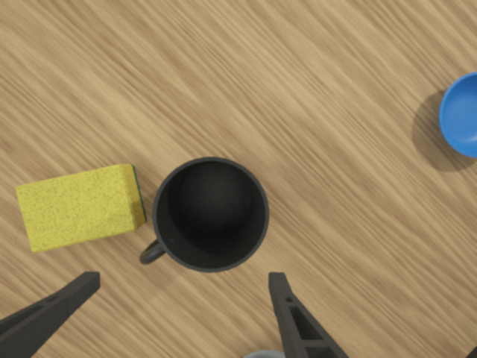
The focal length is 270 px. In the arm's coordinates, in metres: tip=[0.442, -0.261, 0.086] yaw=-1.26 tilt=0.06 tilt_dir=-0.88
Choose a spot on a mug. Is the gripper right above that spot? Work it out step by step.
Mug: pixel (209, 215)
Spot straight below the gripper: (206, 213)
Error right in the image ≈ 0.003 m
Error up in the image ≈ -0.003 m
Image right, in the arm's axes = (cos(yaw), sin(yaw)) = (cos(-1.26), sin(-1.26)) = (0.306, -0.952)
Image up, in the arm's axes = (-sin(yaw), cos(yaw)) = (0.952, 0.306)
Move = error right × image right + error up × image up = 0.003 × (0.306, -0.952) + (-0.003) × (0.952, 0.306) = (-0.002, -0.004) m
New position = tip + move = (0.442, -0.261) + (-0.002, -0.004) = (0.440, -0.265) m
Distance to move = √((-0.002)² + (-0.004)²) = 0.004 m
Lined up (within 0.02 m)? 0.004 < 0.02, so yes
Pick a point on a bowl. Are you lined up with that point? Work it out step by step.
Bowl: pixel (460, 115)
Spot straight below the gripper: (206, 213)
Error right in the image ≈ 0.296 m
Error up in the image ≈ 0.113 m
Image right, in the arm's axes = (cos(yaw), sin(yaw)) = (cos(-1.26), sin(-1.26)) = (0.306, -0.952)
Image up, in the arm's axes = (-sin(yaw), cos(yaw)) = (0.952, 0.306)
Move = error right × image right + error up × image up = 0.296 × (0.306, -0.952) + 0.113 × (0.952, 0.306) = (0.198, -0.247) m
New position = tip + move = (0.442, -0.261) + (0.198, -0.247) = (0.640, -0.508) m
Distance to move = √(0.198² + (-0.247)²) = 0.317 m
Lined up (within 0.02 m)? 0.317 ≥ 0.02, so no
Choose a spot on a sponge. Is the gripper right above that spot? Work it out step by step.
Sponge: pixel (81, 206)
Spot straight below the gripper: (206, 213)
Error right in the image ≈ -0.117 m
Error up in the image ≈ 0.014 m
Image right, in the arm's axes = (cos(yaw), sin(yaw)) = (cos(-1.26), sin(-1.26)) = (0.306, -0.952)
Image up, in the arm's axes = (-sin(yaw), cos(yaw)) = (0.952, 0.306)
Move = error right × image right + error up × image up = -0.117 × (0.306, -0.952) + 0.014 × (0.952, 0.306) = (-0.022, 0.116) m
New position = tip + move = (0.442, -0.261) + (-0.022, 0.116) = (0.420, -0.145) m
Distance to move = √((-0.022)² + 0.116²) = 0.118 m
Lined up (within 0.02 m)? 0.118 ≥ 0.02, so no
